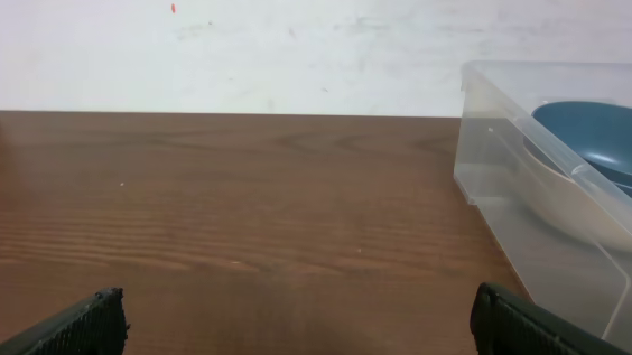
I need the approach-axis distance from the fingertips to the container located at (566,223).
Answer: 5.3 inches
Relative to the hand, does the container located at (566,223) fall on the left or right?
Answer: right
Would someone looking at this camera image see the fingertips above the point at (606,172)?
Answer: no
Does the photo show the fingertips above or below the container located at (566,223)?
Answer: below
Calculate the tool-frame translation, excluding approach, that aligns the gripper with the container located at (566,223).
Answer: right 7.4 inches / down 2.5 inches
